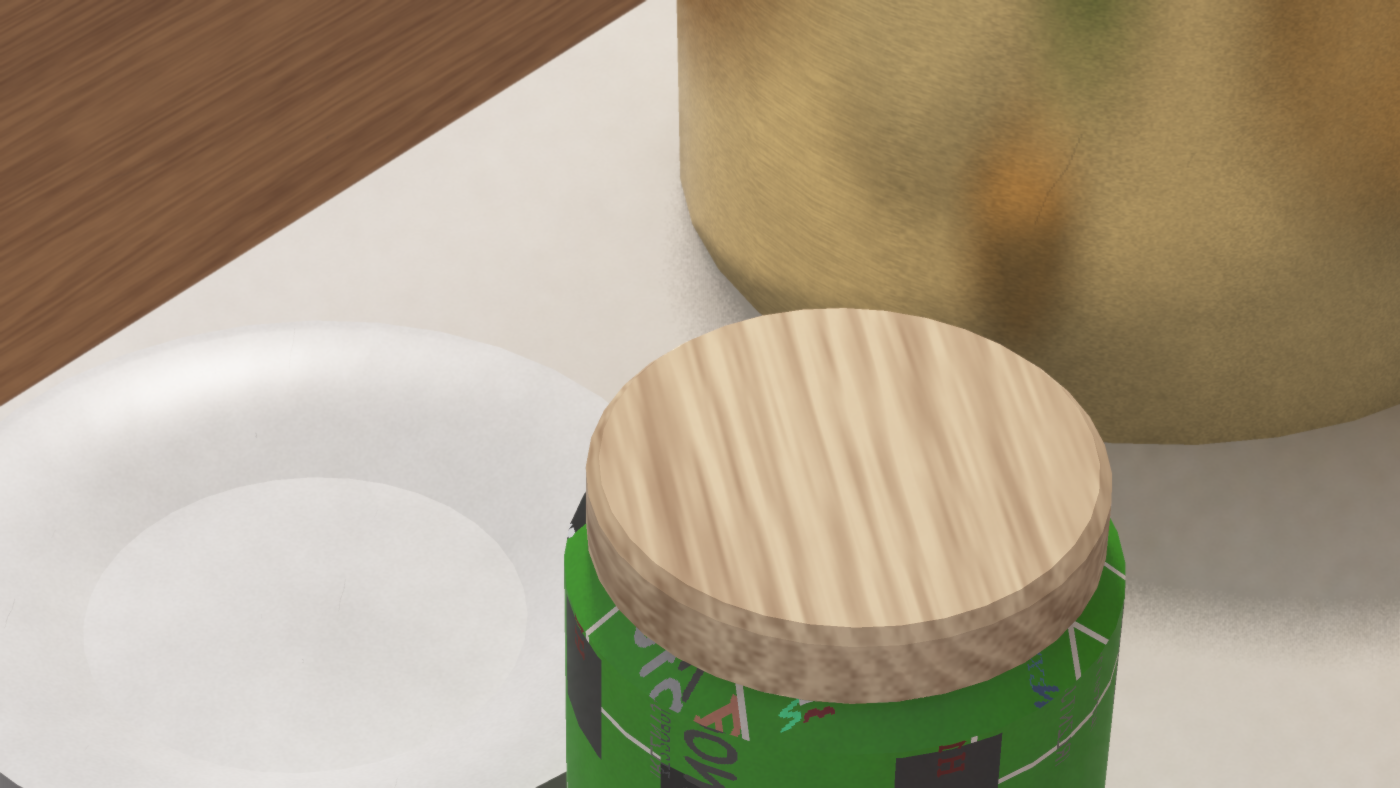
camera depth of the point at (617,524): 23.3 inches
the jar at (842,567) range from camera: 23.0 inches
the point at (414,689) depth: 28.9 inches
